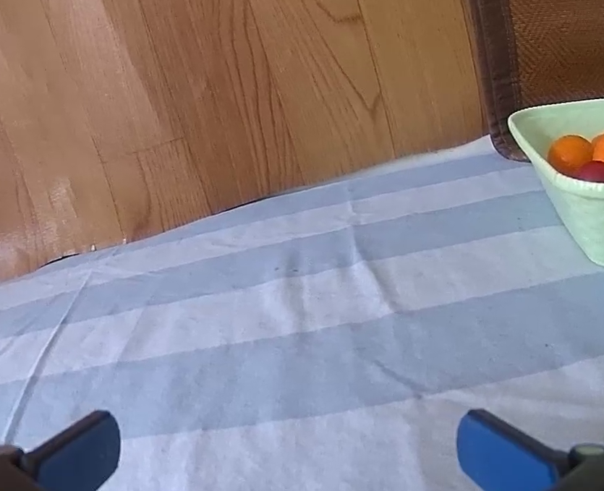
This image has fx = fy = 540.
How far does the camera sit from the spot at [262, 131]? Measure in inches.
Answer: Seen from the camera, the spot at [262, 131] lies at a depth of 18.7 inches.
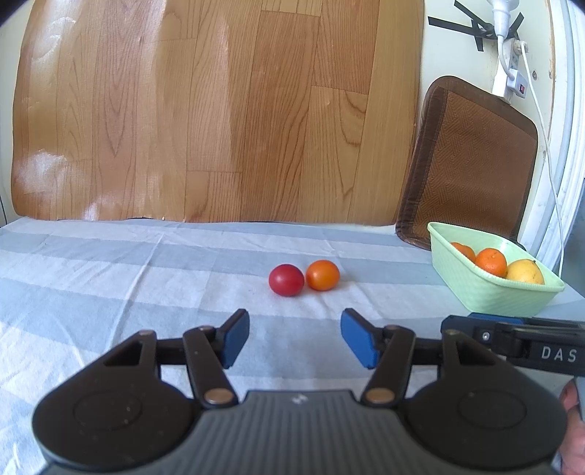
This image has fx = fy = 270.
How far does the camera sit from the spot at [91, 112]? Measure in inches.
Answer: Seen from the camera, the spot at [91, 112] lies at a depth of 11.8 inches.
